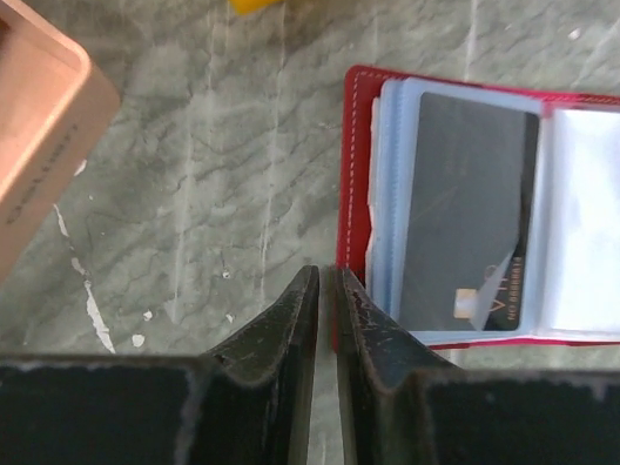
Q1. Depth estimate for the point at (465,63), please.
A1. Around 17.6 cm.

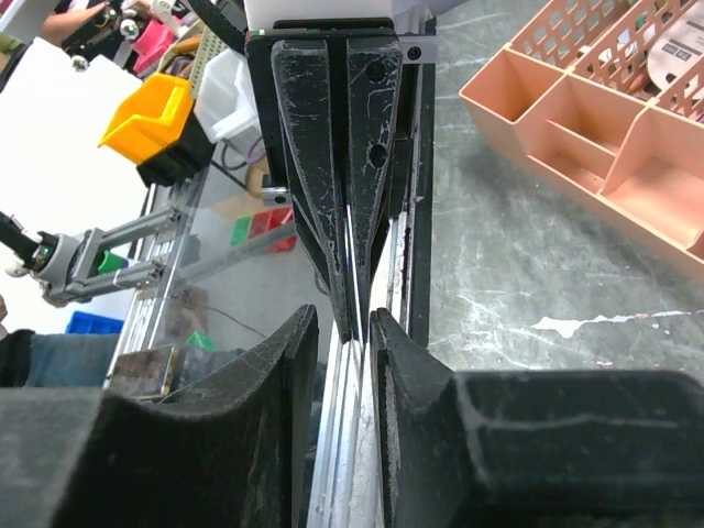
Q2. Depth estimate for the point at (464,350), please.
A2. Around 41.3 cm.

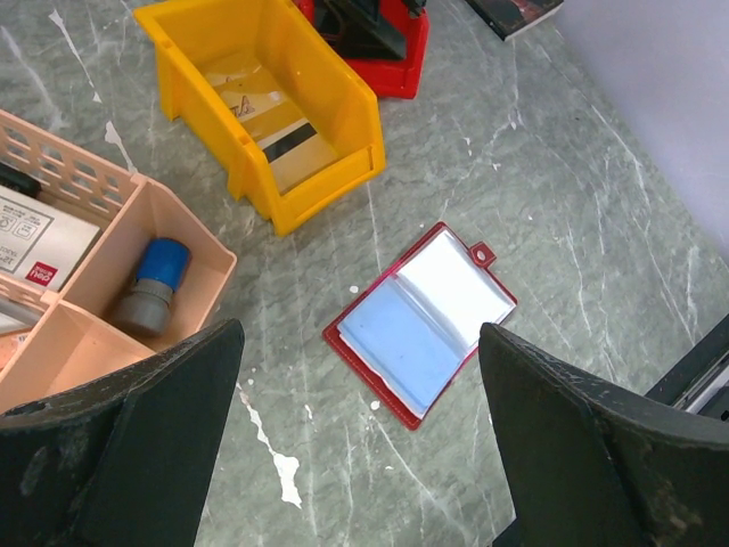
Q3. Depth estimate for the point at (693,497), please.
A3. Around 6.0 cm.

